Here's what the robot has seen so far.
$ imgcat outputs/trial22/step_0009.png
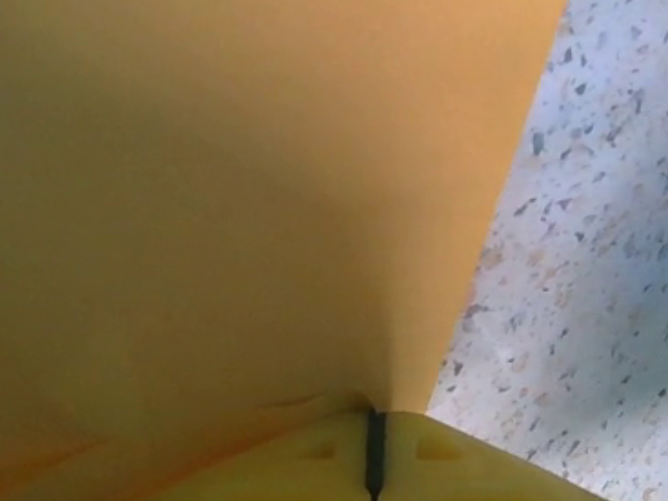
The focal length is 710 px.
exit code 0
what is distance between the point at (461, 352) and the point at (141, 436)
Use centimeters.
4.5 cm
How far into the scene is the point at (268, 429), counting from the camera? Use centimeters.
8.6 cm
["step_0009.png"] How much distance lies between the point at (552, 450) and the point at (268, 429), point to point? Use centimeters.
6.5 cm
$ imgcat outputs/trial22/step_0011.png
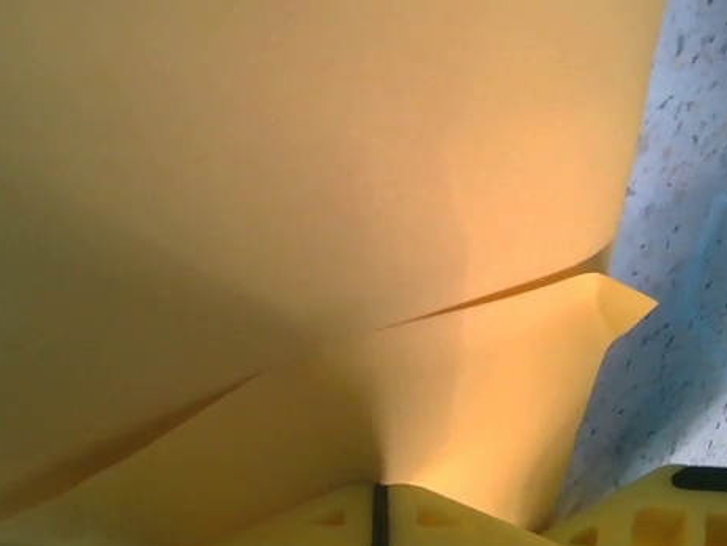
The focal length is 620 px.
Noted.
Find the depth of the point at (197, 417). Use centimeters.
6.8 cm
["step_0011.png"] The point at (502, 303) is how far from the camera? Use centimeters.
9.3 cm
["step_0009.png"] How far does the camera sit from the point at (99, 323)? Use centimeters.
6.7 cm
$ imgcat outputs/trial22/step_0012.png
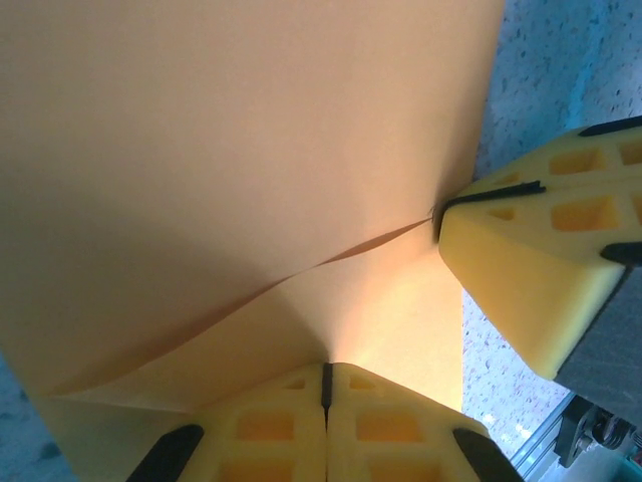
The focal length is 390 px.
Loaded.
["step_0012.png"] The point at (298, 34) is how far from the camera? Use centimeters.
6.0 cm
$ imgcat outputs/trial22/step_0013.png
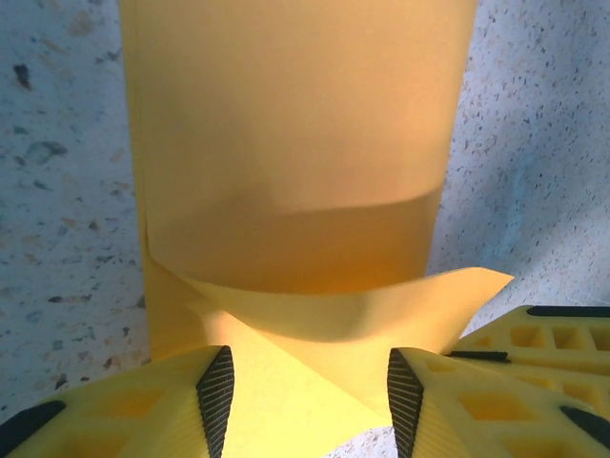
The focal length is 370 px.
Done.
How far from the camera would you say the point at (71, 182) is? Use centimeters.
6.7 cm
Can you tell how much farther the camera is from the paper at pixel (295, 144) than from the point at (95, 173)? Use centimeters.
2.3 cm
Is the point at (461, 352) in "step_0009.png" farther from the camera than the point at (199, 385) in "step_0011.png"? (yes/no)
Yes
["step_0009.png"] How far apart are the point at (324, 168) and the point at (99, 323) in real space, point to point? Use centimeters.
2.6 cm
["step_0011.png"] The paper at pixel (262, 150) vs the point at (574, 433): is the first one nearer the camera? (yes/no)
Yes
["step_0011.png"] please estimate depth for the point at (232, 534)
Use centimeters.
7.4 cm
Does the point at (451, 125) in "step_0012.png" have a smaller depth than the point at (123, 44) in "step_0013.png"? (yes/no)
No
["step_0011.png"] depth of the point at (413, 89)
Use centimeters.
6.9 cm
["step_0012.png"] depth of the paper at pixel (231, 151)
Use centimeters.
6.0 cm
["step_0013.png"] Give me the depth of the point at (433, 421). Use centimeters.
6.3 cm
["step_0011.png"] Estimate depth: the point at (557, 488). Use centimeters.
13.1 cm
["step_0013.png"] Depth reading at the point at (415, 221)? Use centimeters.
13.2 cm
